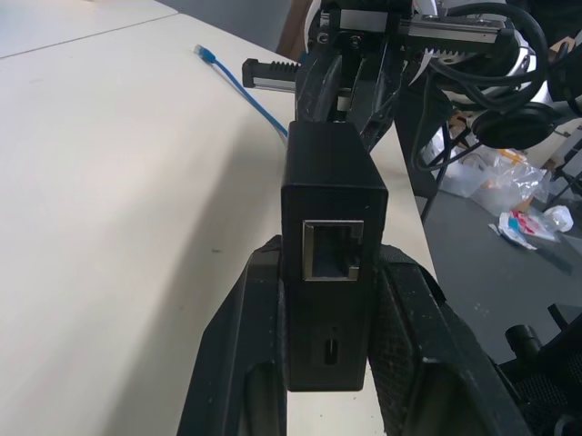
Based on the photo, the length of the small black box is estimated at 71mm.
Measured across, the small black box comes to 19mm.
The camera sees the small black box at a depth of 72mm.
